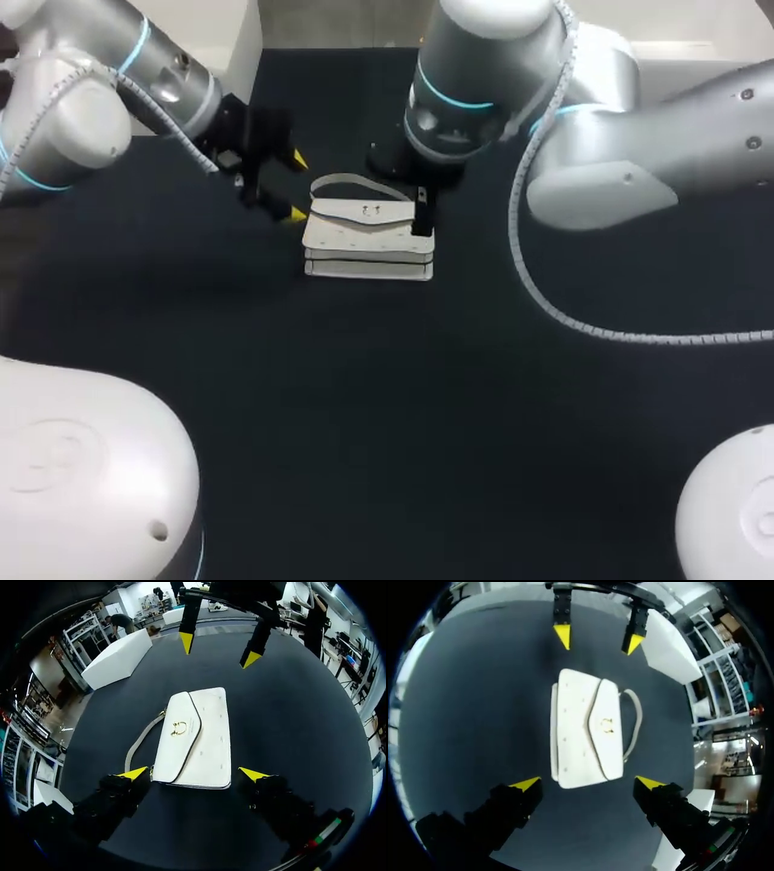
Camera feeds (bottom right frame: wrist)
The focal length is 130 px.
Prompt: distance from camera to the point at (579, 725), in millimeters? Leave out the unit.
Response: 202

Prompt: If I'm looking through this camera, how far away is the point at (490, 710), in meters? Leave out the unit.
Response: 0.194

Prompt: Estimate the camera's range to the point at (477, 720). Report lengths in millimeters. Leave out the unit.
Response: 180

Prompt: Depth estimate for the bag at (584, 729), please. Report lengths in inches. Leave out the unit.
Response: 8.1

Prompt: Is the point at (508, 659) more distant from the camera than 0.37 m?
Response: no

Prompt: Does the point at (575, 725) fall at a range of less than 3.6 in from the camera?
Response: no

